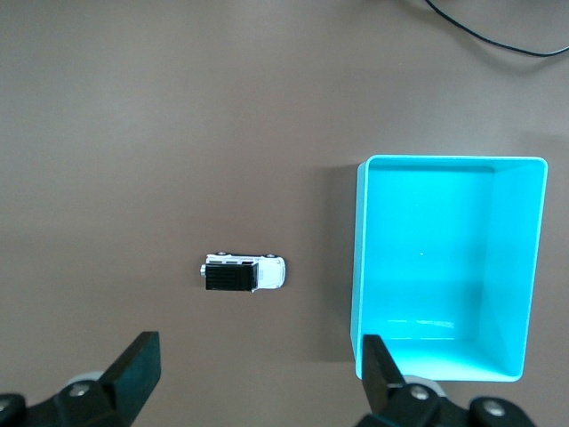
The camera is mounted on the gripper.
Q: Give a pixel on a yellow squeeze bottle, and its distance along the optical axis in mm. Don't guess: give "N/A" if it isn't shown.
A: N/A
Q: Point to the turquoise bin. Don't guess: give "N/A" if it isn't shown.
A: (x=360, y=267)
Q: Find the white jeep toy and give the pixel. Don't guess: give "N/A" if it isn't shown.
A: (x=243, y=272)
